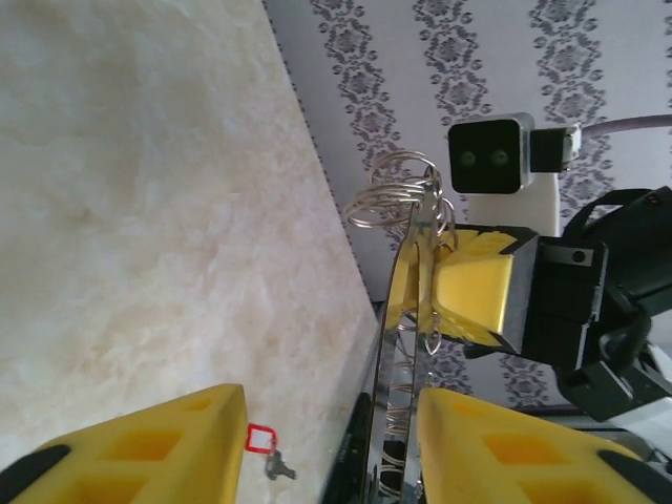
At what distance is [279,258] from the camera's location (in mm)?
458

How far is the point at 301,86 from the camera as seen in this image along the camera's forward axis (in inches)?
25.19

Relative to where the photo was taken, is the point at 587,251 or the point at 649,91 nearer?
the point at 587,251

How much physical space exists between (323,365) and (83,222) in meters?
0.327

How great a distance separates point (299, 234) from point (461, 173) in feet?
0.946

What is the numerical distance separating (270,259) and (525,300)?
287 millimetres

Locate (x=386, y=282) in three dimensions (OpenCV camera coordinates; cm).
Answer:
(10.4, 5.0, 74.6)

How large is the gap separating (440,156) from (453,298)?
1.628ft

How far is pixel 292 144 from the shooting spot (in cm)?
53.4

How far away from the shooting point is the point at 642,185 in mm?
557

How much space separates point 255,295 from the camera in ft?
1.326

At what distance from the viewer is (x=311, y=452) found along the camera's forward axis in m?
0.443

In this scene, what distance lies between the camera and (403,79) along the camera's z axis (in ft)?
1.945

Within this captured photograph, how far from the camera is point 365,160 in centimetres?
66.2

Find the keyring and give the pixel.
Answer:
(397, 400)

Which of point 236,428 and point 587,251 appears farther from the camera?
point 587,251

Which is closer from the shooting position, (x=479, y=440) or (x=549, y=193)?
(x=479, y=440)

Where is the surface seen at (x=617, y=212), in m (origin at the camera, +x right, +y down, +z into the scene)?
(0.187, -0.028, 0.264)
